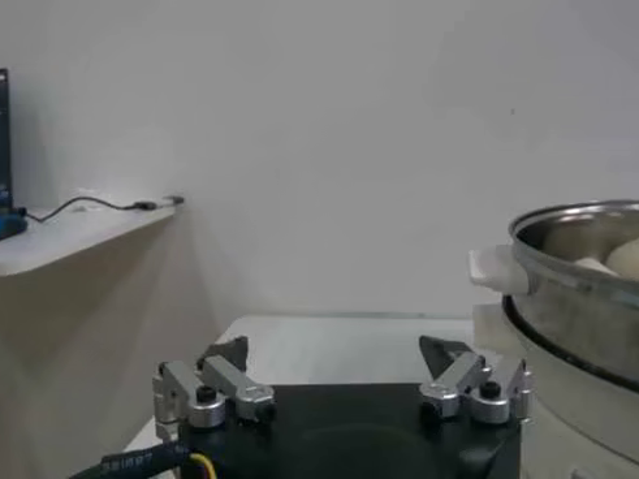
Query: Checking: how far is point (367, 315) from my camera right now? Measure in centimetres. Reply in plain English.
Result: The depth at point (367, 315) is 74.4 cm.
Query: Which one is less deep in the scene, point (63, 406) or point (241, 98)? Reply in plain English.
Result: In the comparison between point (63, 406) and point (241, 98), the closer to the camera is point (241, 98).
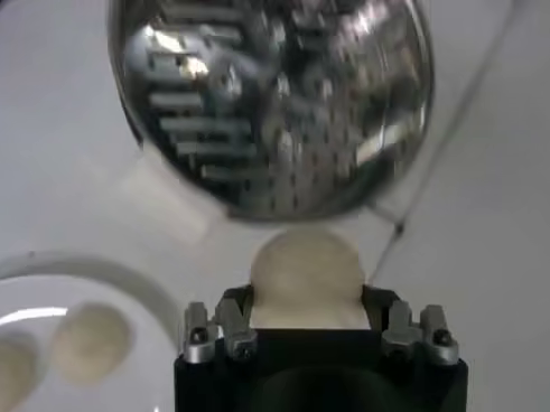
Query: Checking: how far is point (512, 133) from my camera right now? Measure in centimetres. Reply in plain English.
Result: The depth at point (512, 133) is 60.1 cm.
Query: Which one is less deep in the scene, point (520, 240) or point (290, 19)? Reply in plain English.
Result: In the comparison between point (520, 240) and point (290, 19), the closer to the camera is point (290, 19).
